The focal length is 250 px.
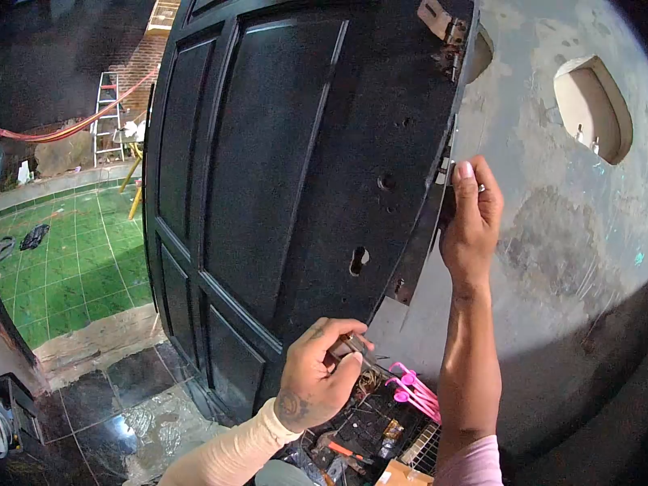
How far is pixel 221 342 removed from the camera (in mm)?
584

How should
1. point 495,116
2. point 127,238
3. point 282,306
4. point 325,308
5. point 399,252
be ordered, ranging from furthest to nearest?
point 127,238 > point 495,116 > point 282,306 > point 325,308 > point 399,252

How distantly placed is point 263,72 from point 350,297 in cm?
33.7

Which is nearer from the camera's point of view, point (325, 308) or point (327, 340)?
point (327, 340)

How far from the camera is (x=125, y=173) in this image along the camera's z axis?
217.1 centimetres

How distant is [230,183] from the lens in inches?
15.70

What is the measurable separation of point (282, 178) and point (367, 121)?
14.2cm

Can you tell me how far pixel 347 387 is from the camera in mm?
204

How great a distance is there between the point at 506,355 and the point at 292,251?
1.064 metres

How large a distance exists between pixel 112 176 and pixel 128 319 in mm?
2234

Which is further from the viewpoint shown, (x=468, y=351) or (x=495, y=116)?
(x=495, y=116)

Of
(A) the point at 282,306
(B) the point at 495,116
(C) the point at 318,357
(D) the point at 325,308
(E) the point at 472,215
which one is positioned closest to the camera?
(E) the point at 472,215

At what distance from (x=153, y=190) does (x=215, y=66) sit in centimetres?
49.0

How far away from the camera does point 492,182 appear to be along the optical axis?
19.1 centimetres

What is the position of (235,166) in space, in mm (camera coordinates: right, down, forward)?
(-145, -127, 380)

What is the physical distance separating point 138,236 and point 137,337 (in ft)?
3.672

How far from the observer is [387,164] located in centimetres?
23.2

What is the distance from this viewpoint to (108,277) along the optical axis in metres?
1.167

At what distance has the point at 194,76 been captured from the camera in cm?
40.4

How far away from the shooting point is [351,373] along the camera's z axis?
21.6 centimetres

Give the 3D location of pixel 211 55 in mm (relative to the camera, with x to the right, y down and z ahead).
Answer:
(-220, -378, 358)

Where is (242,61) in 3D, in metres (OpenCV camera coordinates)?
(-0.131, -0.304, 0.319)

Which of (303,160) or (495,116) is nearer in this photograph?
(303,160)
